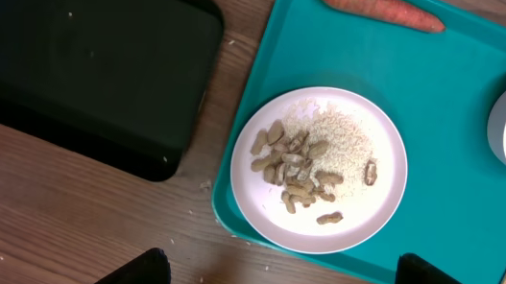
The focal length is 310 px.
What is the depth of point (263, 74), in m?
0.322
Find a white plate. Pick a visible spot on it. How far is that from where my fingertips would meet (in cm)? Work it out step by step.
Where the fingertips would meet: at (280, 265), depth ≈ 9.5 cm
White plate: at (292, 230), depth ≈ 36.4 cm
Ahead = object depth − fingertip depth = 36.4 − 9.5 = 26.9 cm
Right of the fingertips ≈ 1.1 cm
Down from the fingertips ≈ 5.4 cm
Distance = √(ahead² + right² + down²) = √(26.9² + 1.1² + 5.4²) = 27.5 cm
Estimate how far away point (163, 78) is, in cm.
32.7
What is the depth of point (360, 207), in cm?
35.4
